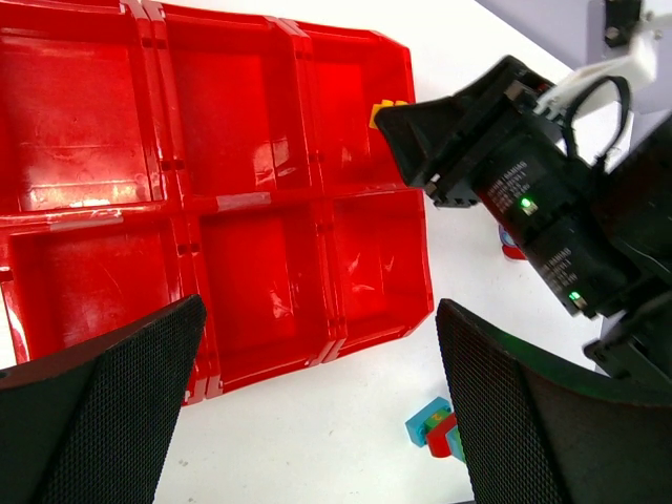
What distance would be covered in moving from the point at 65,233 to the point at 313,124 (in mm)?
228

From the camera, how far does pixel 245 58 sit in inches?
15.79

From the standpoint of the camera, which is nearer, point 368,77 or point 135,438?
point 135,438

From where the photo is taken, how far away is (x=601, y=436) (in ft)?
0.195

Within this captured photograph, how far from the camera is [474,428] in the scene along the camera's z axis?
0.363 feet

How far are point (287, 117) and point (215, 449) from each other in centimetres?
33.7

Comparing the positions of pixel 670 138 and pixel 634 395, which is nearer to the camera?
pixel 634 395

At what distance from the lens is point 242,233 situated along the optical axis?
0.414m

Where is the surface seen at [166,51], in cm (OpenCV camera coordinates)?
(-12.4, -15.0, 30.1)

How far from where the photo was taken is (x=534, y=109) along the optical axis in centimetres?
23.7

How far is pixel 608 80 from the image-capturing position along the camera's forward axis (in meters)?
0.224

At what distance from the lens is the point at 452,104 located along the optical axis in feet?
0.880

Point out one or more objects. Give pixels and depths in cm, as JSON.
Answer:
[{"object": "brick", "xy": [380, 108], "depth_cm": 32.6}]

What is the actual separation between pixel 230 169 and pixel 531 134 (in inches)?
10.64

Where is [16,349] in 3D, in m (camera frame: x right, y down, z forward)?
(-0.211, 0.063, 0.269)

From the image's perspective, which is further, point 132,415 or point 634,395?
point 132,415

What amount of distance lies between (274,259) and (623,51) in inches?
12.78

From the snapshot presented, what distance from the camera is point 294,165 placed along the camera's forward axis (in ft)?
1.249
